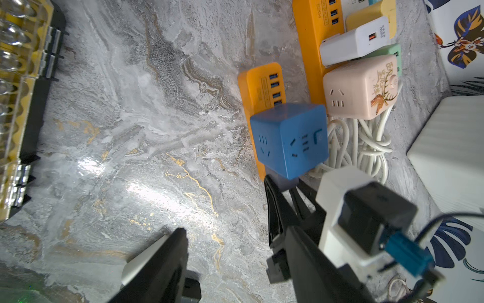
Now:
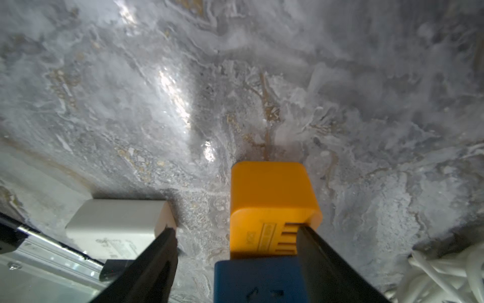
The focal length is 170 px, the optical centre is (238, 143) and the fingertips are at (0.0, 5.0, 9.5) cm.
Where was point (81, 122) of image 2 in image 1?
[110, 217]
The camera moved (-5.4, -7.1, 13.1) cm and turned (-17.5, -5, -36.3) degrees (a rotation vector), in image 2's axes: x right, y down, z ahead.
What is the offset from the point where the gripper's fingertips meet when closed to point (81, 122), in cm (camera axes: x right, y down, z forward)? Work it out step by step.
In image 1: (110, 217)
Lens distortion: small
With the camera's turn undone = (110, 217) rotated by (17.5, 5, 36.3) degrees = (131, 85)
Disparity in x = 131 − 81 = 50 px
Pixels from centre = 131 − 238 = -107 px
Depth = (focal length × move right − pixels from centre × move ahead) / disparity = (170 × (-5.4) − (-107) × 13.1) / 50 = (-918 − (-1401.7)) / 50 = 483.7 / 50 = 9.7 cm
Right of the camera = (x − centre x) × depth / focal length = (81 − 238) × 9.7 / 170 = -9.0 cm
Down from the camera = (y − centre y) × depth / focal length = (122 − 143) × 9.7 / 170 = -1.2 cm
Offset = (right, down, depth) − fingertips = (-9.0, -1.2, 9.7) − (0.0, 5.0, 9.5) = (-9.0, -6.2, 0.2) cm
Is that point where the fingertips would close? no
